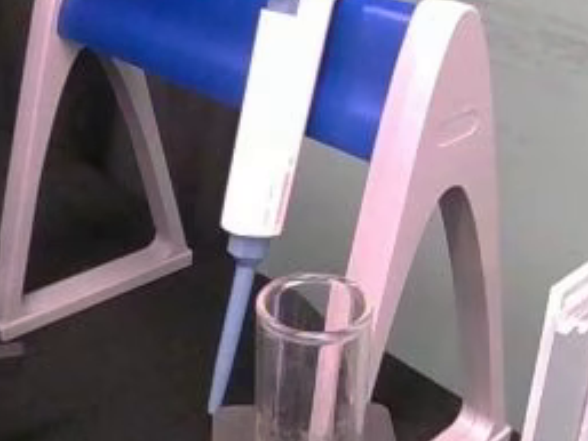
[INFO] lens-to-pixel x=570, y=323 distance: 0.343 m
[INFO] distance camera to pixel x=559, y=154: 0.826 m
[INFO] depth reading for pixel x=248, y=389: 0.595 m
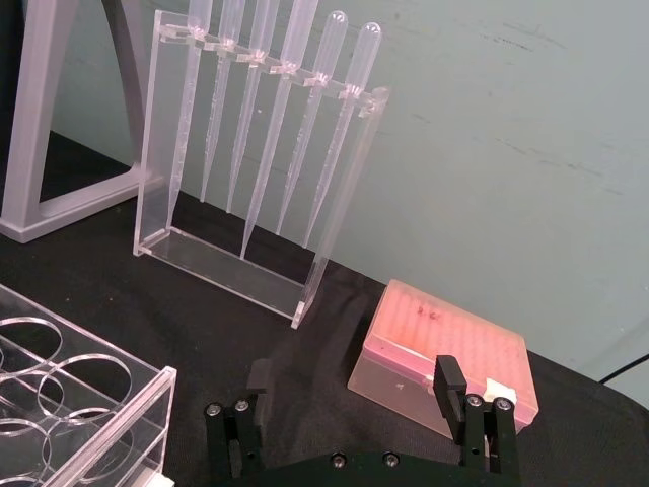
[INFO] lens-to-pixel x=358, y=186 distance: 0.716 m
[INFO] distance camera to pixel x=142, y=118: 0.392 m
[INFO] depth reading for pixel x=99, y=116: 0.843 m
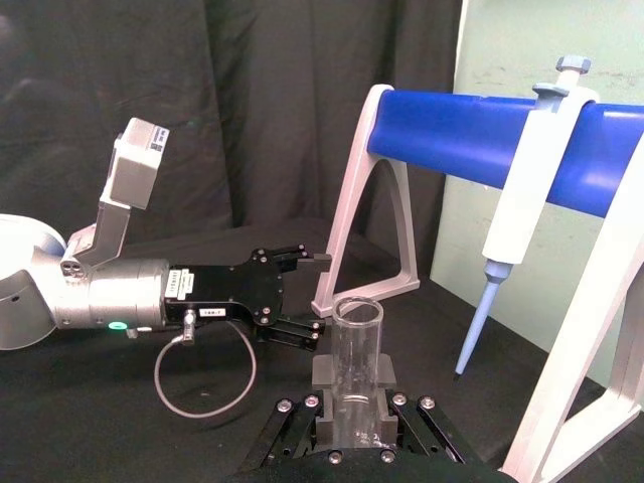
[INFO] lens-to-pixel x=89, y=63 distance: 0.594 m
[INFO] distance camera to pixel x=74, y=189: 0.662 m
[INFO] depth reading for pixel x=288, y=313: 0.524 m
